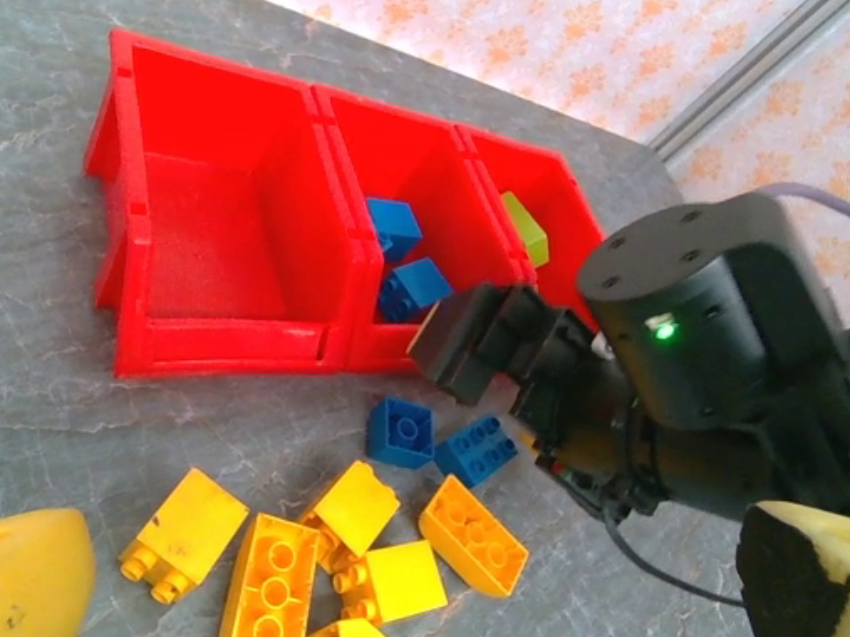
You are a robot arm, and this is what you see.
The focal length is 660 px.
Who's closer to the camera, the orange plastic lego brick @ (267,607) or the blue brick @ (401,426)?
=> The orange plastic lego brick
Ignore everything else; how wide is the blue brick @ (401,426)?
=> 1.5 in
